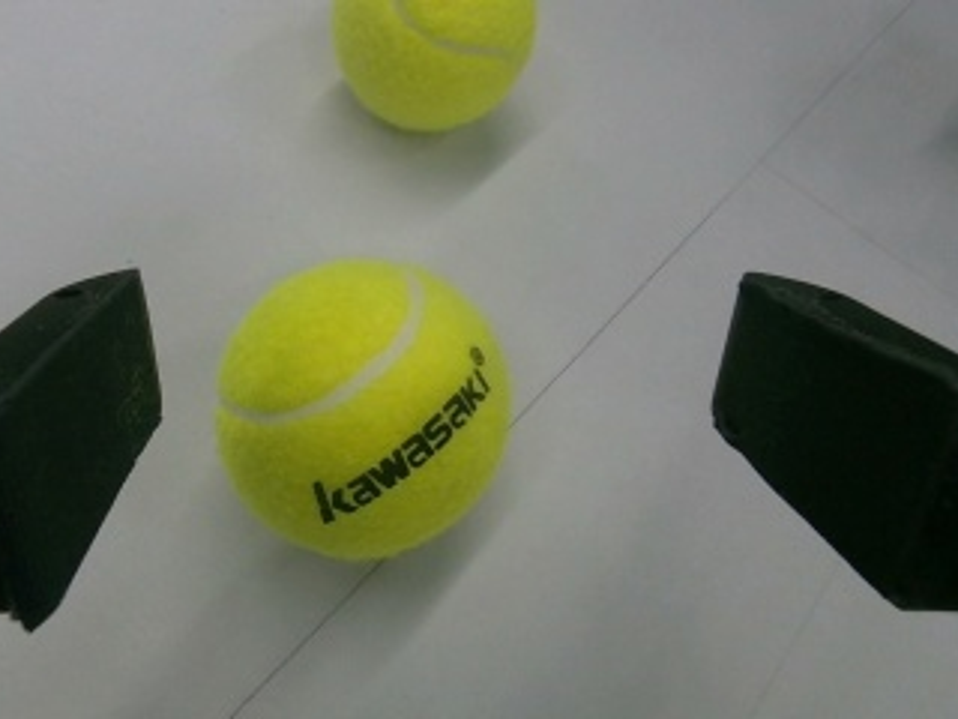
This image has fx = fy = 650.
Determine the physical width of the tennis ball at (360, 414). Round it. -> 6 cm
